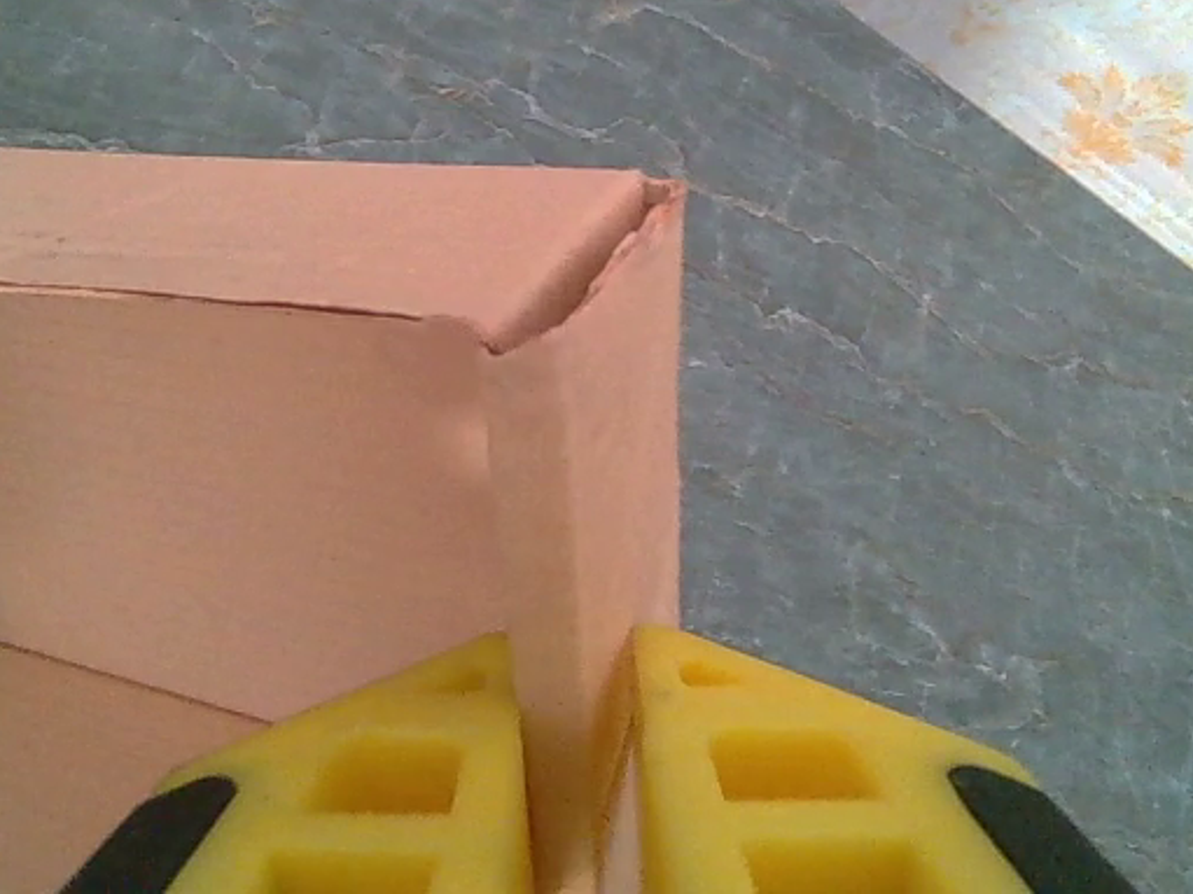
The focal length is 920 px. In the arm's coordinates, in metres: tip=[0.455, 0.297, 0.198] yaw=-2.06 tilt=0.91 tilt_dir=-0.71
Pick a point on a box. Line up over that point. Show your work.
Box: at (176, 451)
Where the gripper would land: (585, 669)
Offset right in the picture ≈ -0.051 m
Offset up in the picture ≈ 0.033 m
Picture right, in the arm's axes = (cos(yaw), sin(yaw)) = (cos(-2.06), sin(-2.06)) = (-0.470, -0.883)
Picture up, in the arm's axes = (-sin(yaw), cos(yaw)) = (0.883, -0.470)
Move = offset right * picture right + offset up * picture up = -0.051 * (-0.470, -0.883) + 0.033 * (0.883, -0.470) = (0.053, 0.030) m
New position = tip + move = (0.455, 0.297) + (0.053, 0.030) = (0.508, 0.327) m
Distance to move = sqrt(0.053^2 + 0.030^2) = 0.061 m
Already lined up (within 0.02 m)? 0.061 >= 0.02, so no
